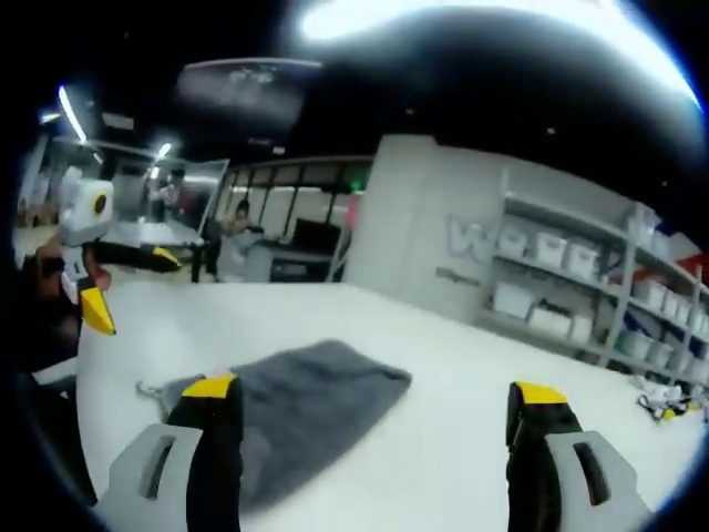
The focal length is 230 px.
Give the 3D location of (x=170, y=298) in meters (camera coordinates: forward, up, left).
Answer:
(0.426, -0.056, 0.494)

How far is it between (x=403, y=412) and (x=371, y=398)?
6.3cm

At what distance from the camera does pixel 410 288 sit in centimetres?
288.2

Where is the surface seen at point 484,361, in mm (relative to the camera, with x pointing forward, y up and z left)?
(591, -249, -335)

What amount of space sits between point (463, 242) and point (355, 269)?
1.466m

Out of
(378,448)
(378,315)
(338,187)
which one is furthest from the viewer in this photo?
(338,187)

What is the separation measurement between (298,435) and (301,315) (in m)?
0.469

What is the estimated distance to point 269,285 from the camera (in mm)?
851

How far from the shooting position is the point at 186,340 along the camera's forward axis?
311 millimetres

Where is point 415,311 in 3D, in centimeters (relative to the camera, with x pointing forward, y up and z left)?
(107.6, -16.8, -22.0)

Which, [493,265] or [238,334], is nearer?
[238,334]

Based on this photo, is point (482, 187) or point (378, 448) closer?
point (378, 448)

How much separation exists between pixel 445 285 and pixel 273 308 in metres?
2.374

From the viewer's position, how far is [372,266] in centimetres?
309.0

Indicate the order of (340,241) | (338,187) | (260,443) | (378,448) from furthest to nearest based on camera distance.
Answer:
(338,187) > (340,241) > (378,448) > (260,443)

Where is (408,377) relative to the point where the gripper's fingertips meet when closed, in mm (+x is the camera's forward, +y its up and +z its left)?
(253, -122, -57)

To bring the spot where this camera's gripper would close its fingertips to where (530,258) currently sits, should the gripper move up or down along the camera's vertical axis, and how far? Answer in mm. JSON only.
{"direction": "up", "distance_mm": 208}

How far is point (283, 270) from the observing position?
245.3 centimetres

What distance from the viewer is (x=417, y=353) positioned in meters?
0.572

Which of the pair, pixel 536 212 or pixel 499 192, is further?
pixel 499 192

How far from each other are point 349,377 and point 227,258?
2824 mm

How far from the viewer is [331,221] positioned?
4.289 metres

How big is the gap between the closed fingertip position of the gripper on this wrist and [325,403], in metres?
0.178

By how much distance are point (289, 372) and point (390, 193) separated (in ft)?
9.840

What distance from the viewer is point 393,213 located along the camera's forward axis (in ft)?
9.772

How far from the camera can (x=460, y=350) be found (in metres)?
0.660

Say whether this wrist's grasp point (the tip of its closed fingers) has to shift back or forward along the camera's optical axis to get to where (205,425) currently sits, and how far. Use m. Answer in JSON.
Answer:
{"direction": "back", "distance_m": 0.063}
